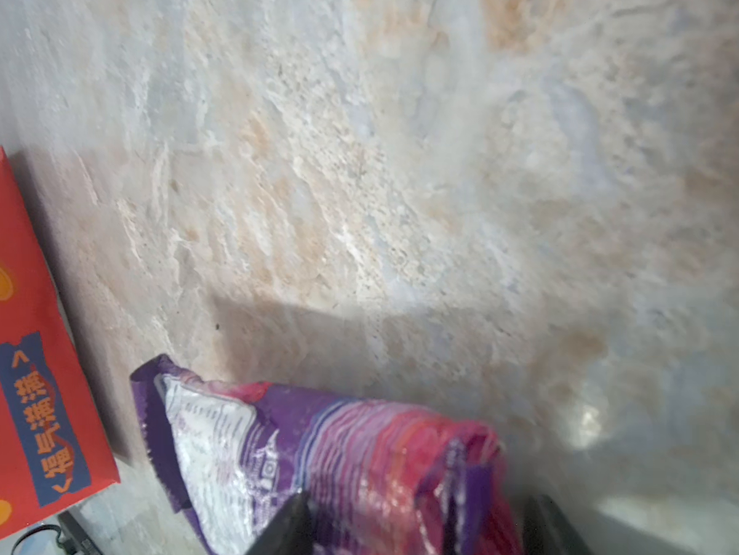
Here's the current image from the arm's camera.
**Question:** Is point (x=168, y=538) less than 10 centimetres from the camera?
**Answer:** No

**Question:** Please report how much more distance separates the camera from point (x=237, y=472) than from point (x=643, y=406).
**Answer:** About 3.7 centimetres further away.

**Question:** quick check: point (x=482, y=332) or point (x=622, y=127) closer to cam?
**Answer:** Point (x=622, y=127) is closer to the camera.

